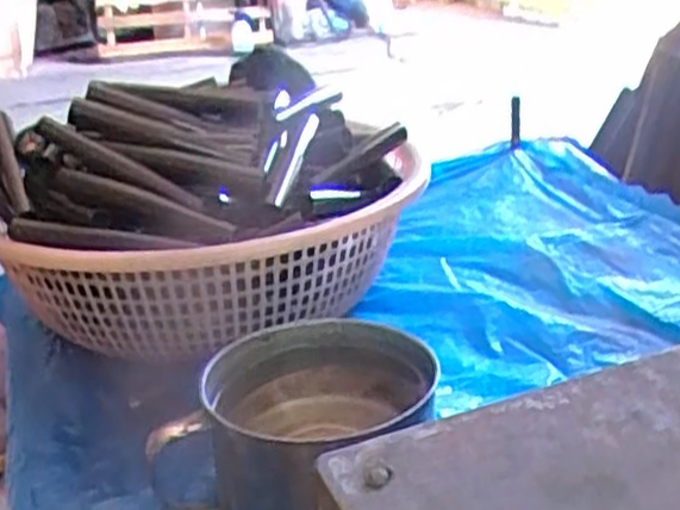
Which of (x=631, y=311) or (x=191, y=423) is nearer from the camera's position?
(x=191, y=423)

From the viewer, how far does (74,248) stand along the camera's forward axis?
0.594 meters

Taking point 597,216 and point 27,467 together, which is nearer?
point 27,467

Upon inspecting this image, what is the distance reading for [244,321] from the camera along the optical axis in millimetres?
650

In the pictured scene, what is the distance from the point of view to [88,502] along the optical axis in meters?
0.541

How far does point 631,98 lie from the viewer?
1.447 metres

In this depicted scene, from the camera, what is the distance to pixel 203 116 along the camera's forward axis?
0.699 metres

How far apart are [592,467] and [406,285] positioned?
1.584 ft

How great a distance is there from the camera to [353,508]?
291 mm

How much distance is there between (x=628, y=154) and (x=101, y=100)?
3.385ft

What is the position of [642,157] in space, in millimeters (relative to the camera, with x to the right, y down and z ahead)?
(508, -163, 1430)

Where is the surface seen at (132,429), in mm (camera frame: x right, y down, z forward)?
(-147, 124, 604)

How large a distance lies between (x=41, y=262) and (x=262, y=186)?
0.580 ft

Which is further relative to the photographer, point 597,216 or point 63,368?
point 597,216

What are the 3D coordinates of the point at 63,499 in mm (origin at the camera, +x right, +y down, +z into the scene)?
(-179, 158, 549)

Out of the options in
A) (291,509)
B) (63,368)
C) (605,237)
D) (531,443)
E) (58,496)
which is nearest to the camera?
(531,443)

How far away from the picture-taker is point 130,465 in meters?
0.569

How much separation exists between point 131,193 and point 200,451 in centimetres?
20.1

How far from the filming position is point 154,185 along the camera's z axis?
24.85 inches

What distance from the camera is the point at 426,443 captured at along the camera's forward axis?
320 mm

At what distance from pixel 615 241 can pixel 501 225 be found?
0.112 meters

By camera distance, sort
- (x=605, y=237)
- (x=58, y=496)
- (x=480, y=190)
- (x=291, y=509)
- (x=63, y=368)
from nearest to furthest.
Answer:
1. (x=291, y=509)
2. (x=58, y=496)
3. (x=63, y=368)
4. (x=605, y=237)
5. (x=480, y=190)

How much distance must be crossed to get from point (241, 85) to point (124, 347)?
283 millimetres
